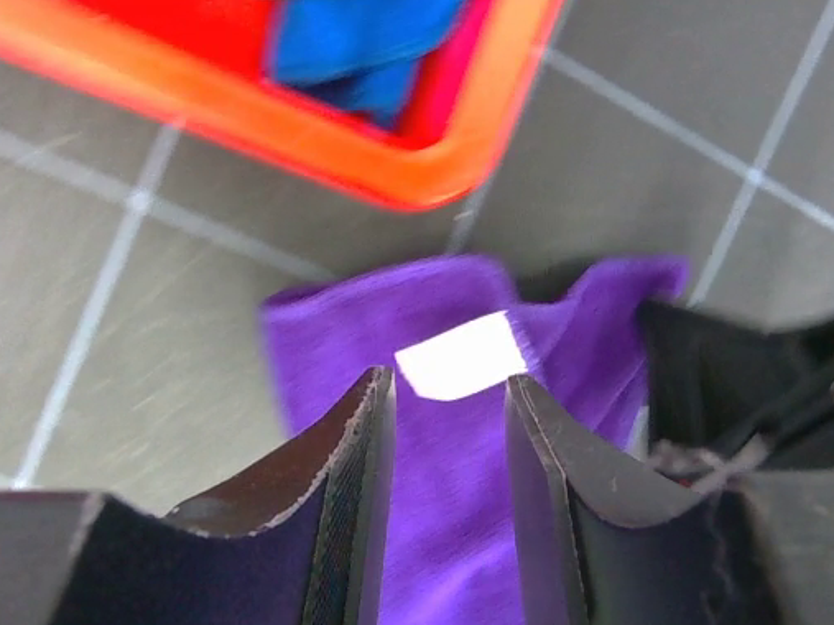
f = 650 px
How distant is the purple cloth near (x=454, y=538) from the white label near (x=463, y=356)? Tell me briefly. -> Around 79 millimeters.
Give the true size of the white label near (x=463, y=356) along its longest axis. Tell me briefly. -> Somewhere around 40 millimeters.
